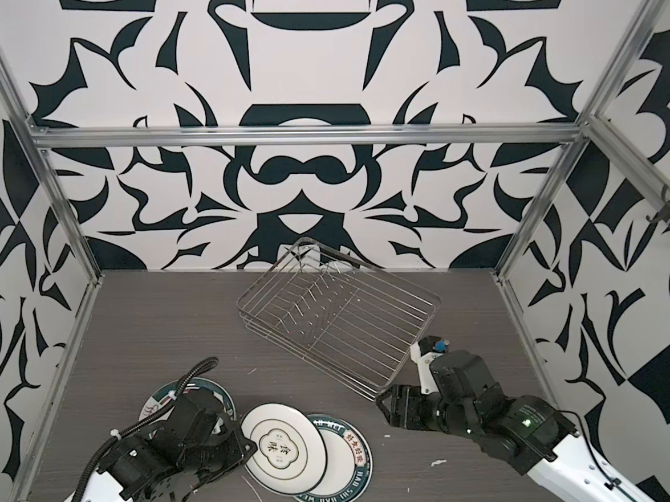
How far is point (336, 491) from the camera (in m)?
0.81
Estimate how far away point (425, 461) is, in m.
0.89
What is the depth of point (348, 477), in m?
0.83
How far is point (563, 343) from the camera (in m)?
1.03
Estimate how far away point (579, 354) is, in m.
0.97
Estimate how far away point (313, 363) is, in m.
1.00
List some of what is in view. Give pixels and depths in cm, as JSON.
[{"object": "wire dish rack", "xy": [357, 322], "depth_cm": 109.6}]
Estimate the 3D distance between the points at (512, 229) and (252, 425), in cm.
89.1
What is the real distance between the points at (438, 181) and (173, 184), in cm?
64.7
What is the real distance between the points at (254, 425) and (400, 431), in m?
0.34
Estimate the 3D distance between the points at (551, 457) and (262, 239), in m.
0.87
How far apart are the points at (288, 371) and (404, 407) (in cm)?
40.8
